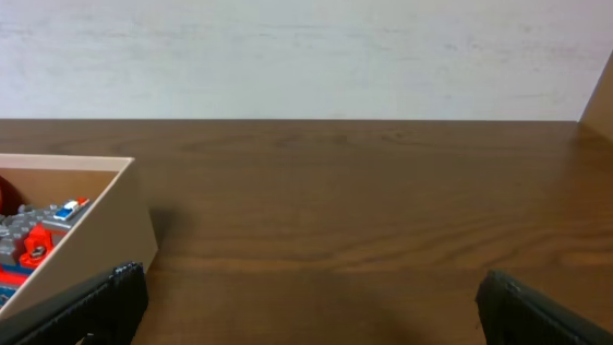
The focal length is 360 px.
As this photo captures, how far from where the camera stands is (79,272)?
0.215m

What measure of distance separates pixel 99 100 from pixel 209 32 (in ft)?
0.724

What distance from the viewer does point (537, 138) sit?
0.578 metres

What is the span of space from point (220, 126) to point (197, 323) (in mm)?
366

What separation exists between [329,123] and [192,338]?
0.410 m

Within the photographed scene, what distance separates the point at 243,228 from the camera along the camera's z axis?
1.225ft

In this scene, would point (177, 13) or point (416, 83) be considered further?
point (416, 83)

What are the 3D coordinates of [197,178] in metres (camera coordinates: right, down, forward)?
(-0.137, 0.007, 0.450)

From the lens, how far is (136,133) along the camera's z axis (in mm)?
551

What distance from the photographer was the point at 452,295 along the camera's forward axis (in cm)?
30.7

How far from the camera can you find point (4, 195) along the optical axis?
1.002 ft

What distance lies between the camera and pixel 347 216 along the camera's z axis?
0.394 meters

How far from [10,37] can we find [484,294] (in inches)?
27.05

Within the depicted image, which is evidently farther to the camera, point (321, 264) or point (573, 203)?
point (573, 203)

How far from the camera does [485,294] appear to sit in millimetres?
93

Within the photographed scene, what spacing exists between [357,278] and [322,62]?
0.360 m

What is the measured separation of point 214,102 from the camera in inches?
23.04

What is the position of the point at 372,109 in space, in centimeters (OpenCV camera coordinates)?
(11.3, -10.8, 60.4)

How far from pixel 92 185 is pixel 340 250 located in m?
0.229

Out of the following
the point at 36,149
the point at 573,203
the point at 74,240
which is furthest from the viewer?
the point at 36,149

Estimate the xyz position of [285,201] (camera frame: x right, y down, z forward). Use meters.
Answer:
(-0.025, 0.033, 0.414)

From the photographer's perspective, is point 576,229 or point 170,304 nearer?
point 170,304

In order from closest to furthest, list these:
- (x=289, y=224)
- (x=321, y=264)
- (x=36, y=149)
(x=321, y=264), (x=289, y=224), (x=36, y=149)
